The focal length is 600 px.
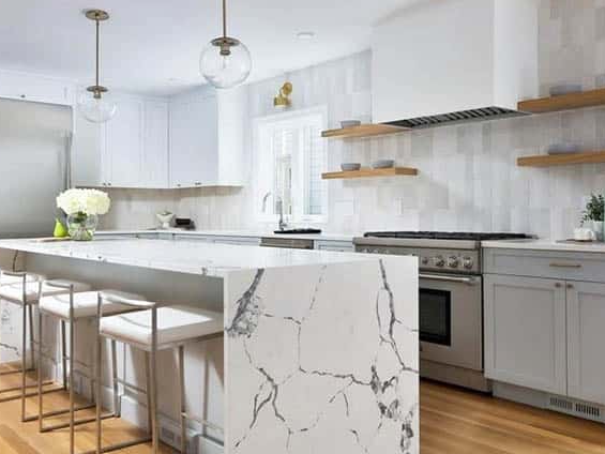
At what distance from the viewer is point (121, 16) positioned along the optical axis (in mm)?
4075

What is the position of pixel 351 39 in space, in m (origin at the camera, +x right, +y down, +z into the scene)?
(0.37, -1.45, 4.74)

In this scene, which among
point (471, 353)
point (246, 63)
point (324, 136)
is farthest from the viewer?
point (324, 136)

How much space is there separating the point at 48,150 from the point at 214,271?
14.2ft

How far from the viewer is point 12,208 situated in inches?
211

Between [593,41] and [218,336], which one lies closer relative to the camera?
[218,336]

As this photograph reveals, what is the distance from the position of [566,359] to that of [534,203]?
3.73ft

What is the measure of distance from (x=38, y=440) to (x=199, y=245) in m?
1.25

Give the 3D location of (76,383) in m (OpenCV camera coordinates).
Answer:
(-1.39, 0.97, 3.57)

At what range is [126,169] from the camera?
6432 mm

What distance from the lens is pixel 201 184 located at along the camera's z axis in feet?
20.4

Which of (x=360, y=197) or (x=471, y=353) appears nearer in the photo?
(x=471, y=353)

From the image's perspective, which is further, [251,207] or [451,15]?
[251,207]

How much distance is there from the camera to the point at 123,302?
233cm

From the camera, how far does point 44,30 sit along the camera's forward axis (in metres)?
4.30

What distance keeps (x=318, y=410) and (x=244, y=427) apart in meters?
0.35

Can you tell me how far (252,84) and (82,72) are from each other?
166cm

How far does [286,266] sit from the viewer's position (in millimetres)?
2107

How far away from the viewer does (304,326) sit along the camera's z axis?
7.14 feet

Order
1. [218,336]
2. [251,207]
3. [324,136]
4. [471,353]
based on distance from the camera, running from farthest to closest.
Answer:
[251,207]
[324,136]
[471,353]
[218,336]

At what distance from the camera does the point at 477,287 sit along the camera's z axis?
369 centimetres

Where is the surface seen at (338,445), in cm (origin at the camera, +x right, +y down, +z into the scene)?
(14, 84, 229)

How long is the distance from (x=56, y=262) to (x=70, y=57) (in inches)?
79.2
